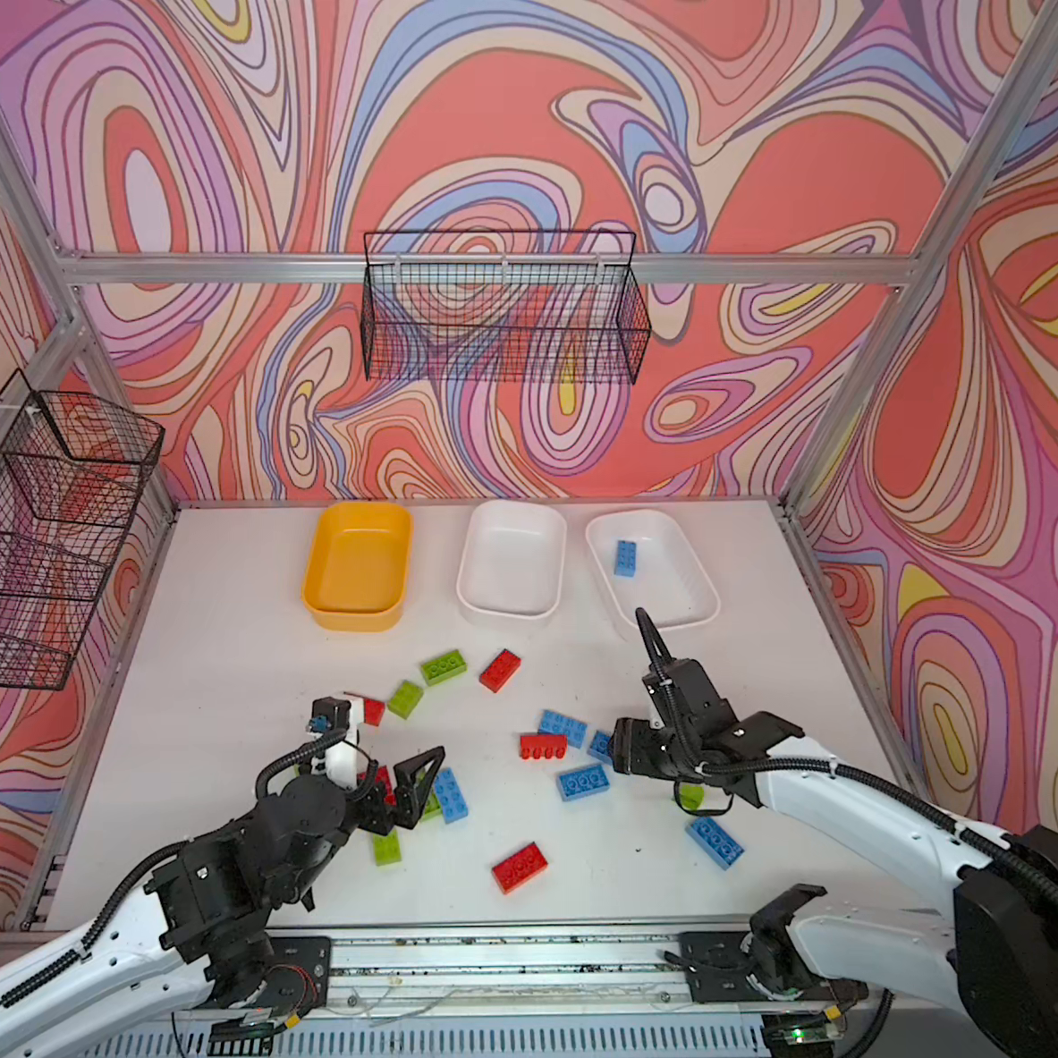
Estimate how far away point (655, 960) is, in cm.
77.3
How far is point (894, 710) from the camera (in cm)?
101.1
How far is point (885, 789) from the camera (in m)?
0.525
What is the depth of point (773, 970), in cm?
66.2
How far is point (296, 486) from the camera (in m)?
1.262
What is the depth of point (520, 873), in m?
0.813
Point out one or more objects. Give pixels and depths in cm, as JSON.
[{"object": "red lego brick", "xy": [495, 676], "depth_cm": 99.1}, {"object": "red lego brick", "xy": [512, 873], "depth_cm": 80.8}]
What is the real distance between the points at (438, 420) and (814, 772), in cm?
81.4
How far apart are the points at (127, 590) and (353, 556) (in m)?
0.399
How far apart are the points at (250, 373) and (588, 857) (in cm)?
89.1
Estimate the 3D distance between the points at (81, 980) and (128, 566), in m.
0.789
